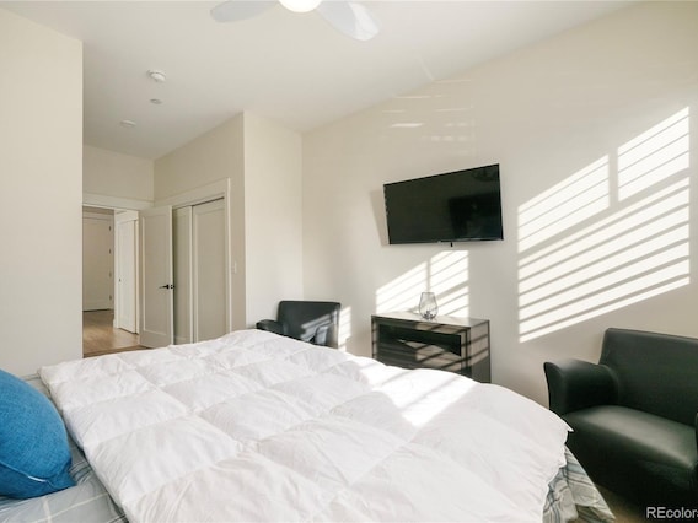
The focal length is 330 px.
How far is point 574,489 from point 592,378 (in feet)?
3.24

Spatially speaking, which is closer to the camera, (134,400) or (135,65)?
(134,400)

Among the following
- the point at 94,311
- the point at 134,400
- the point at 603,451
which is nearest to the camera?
the point at 134,400

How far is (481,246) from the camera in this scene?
2771mm

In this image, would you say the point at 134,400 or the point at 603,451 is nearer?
the point at 134,400

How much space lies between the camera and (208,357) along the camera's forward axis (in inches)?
66.8

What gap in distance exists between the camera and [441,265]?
9.79 feet

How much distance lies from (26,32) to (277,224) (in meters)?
2.36

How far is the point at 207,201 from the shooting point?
398cm

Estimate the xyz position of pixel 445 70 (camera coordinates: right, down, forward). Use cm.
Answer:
(80, -161, 284)

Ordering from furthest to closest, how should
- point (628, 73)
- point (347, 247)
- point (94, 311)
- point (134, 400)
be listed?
point (94, 311) > point (347, 247) > point (628, 73) > point (134, 400)

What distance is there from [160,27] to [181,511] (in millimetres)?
2752

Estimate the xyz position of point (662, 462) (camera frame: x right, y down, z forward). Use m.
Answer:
(1.27, 0.81, 1.41)

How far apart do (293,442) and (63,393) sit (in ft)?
3.03

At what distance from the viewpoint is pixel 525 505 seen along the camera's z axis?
0.78m

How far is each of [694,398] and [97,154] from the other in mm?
5924

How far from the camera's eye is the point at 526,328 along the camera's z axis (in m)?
2.56

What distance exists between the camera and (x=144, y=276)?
471 cm

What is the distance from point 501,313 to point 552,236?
0.68 meters

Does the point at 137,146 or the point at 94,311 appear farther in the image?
the point at 94,311

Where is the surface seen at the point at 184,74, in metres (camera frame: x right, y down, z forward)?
(-1.38, -1.57, 2.72)

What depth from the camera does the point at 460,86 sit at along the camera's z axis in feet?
9.44

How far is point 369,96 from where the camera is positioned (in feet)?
10.5
